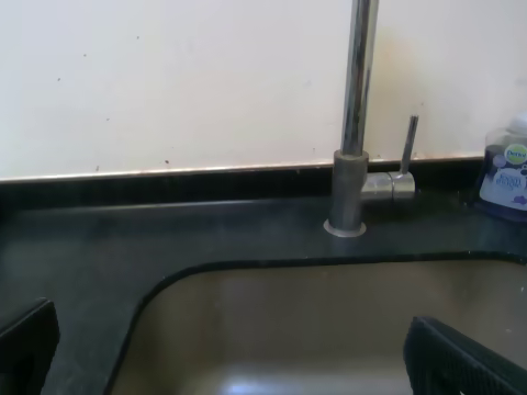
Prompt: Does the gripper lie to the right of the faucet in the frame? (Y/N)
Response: N.

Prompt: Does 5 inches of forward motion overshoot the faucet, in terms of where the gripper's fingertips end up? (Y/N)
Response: N.

